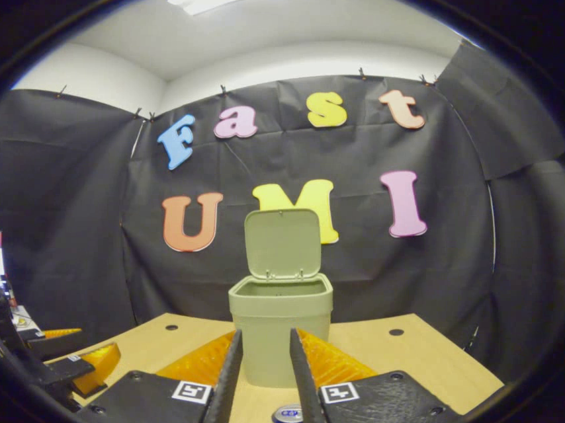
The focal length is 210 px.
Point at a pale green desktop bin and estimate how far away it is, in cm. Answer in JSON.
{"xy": [280, 299], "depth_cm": 36.0}
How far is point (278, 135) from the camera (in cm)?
88.8
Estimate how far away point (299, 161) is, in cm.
86.9
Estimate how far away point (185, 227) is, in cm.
93.3
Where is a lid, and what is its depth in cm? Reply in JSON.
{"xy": [280, 230], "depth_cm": 53.4}
